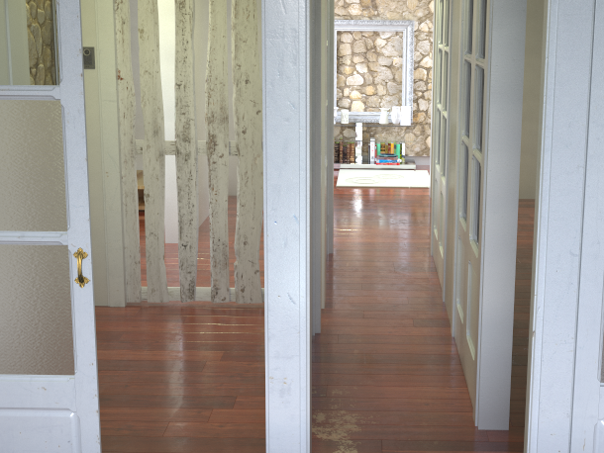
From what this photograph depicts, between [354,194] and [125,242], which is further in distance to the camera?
[354,194]

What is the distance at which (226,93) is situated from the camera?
17.6 feet

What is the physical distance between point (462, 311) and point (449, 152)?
3.84 feet

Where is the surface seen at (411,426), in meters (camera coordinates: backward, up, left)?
(-4.00, -0.90, -0.50)

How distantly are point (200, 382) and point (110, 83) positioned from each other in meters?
1.96

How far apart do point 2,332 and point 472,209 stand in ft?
7.80

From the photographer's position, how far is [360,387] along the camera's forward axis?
14.5ft

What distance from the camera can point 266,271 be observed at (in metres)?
2.63

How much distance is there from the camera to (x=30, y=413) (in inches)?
110

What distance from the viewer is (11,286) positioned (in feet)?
8.86

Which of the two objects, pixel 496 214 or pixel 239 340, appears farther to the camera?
pixel 239 340

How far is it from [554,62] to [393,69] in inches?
332

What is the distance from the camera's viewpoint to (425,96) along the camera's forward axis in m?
10.7

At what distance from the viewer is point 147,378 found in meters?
4.58

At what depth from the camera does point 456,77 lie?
498 cm

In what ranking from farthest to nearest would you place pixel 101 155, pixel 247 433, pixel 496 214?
pixel 101 155, pixel 247 433, pixel 496 214

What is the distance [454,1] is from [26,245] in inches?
130

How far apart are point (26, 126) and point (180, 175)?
2925 mm

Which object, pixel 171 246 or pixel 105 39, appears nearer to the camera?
pixel 105 39

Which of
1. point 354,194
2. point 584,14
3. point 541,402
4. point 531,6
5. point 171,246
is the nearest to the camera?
point 584,14

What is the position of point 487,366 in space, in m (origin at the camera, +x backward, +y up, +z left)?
(-3.89, -0.62, -0.82)

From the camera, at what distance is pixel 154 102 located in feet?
17.8

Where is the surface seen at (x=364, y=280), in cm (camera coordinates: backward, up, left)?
(-619, -38, -44)
